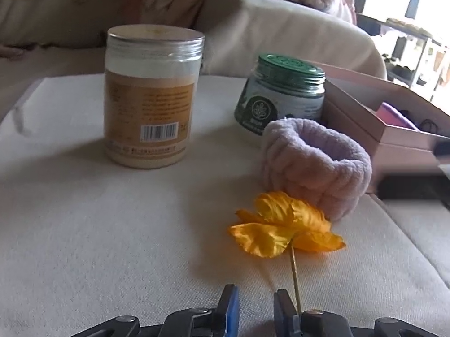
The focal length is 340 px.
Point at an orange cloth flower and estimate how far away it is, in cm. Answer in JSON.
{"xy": [286, 224], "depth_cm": 19.6}
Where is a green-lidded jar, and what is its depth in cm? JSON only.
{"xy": [283, 96], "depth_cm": 27.5}
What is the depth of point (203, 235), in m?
0.203
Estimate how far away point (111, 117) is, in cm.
22.4
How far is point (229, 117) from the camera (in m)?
0.355
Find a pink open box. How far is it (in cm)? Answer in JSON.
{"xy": [392, 131], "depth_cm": 25.3}
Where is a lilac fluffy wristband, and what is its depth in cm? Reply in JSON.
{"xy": [316, 165], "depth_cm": 21.4}
